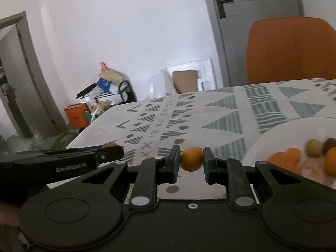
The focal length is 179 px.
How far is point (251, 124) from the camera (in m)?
0.30
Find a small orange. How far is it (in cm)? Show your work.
Pixel: (191, 159)
Endpoints: (191, 147), (191, 171)
Size in the image = 171 − 147 = 24 px
Physical size ≈ 1.7 cm
Distance = focal length × physical size ÷ size in the image = 179 × 1.7 ÷ 24 = 12.7 cm
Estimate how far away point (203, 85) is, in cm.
172.1
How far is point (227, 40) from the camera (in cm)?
149.9
